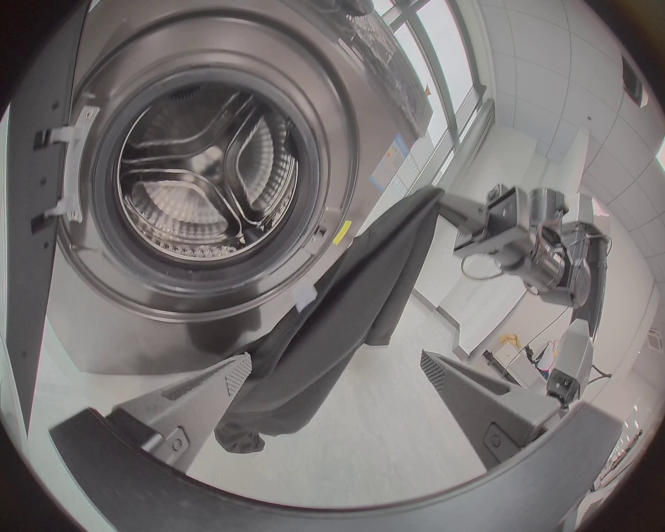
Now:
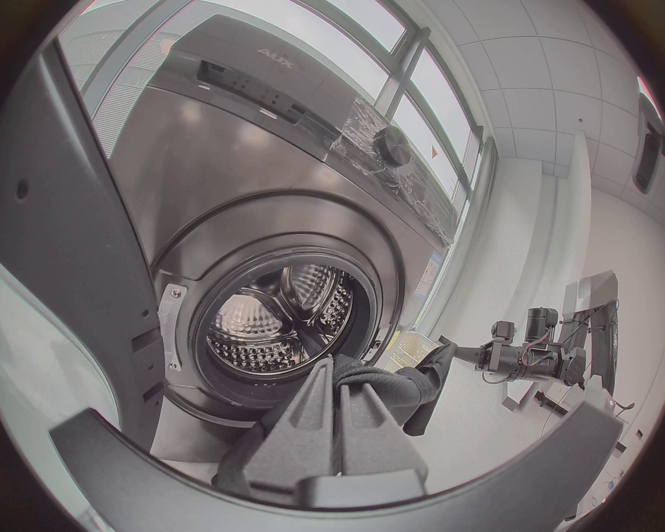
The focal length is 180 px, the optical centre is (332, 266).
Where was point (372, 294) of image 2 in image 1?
[313, 149]
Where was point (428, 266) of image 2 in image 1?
[390, 148]
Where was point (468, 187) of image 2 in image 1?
[456, 138]
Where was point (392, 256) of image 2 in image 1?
[343, 111]
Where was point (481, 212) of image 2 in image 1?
[465, 166]
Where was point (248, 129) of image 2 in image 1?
out of view
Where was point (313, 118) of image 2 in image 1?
out of view
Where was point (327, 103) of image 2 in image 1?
out of view
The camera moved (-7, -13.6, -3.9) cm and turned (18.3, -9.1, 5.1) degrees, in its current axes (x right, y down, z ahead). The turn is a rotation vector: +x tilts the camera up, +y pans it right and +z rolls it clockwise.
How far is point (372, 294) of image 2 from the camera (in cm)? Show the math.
Same point in image 1: (313, 149)
Lens distortion: too large to triangulate
Estimated depth ~ 31.4 cm
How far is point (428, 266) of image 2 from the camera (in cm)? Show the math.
Same point in image 1: (390, 148)
Lens distortion: too large to triangulate
Estimated depth ~ 37.9 cm
